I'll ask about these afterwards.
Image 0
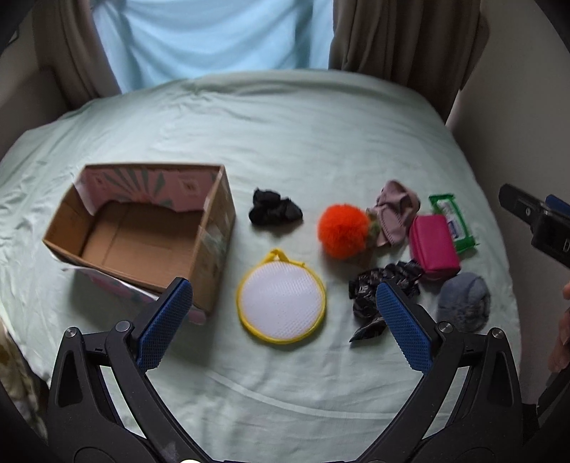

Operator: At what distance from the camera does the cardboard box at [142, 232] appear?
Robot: 31.5 cm
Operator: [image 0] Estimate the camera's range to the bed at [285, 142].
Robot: 44.2 cm
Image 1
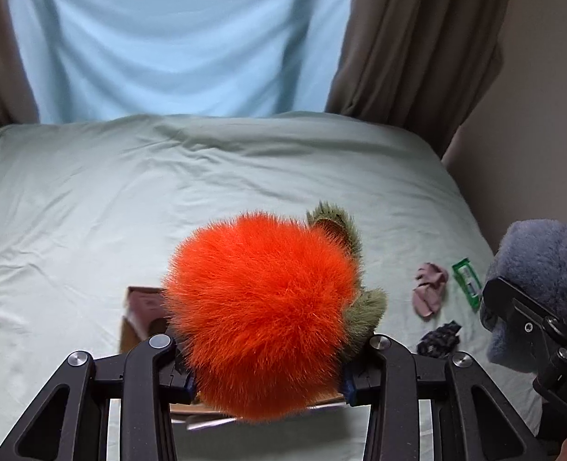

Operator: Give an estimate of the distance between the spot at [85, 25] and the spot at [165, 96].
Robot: 43.8 cm
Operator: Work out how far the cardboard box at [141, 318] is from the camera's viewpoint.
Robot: 38.0 cm
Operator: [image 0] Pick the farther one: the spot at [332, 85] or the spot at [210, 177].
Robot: the spot at [332, 85]
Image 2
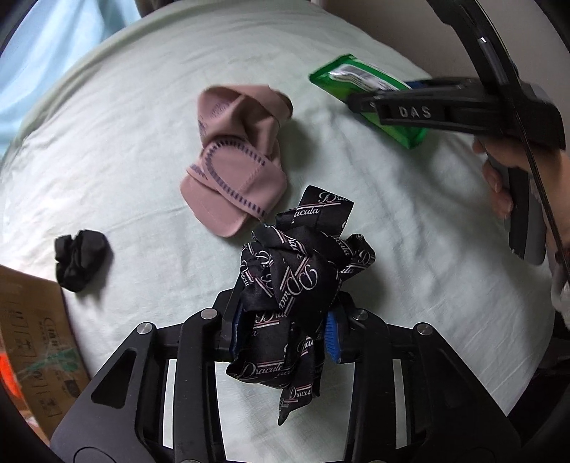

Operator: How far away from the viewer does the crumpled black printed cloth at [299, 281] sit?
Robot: 7.6 cm
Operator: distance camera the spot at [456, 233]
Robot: 12.3 cm
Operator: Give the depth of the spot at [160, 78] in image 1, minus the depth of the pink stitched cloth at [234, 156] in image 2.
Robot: 73.1 cm
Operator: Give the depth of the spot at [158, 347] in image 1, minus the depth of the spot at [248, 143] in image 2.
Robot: -4.5 cm
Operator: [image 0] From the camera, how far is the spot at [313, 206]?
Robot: 35.1 cm
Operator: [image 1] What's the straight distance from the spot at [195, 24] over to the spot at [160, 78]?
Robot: 23.9 cm
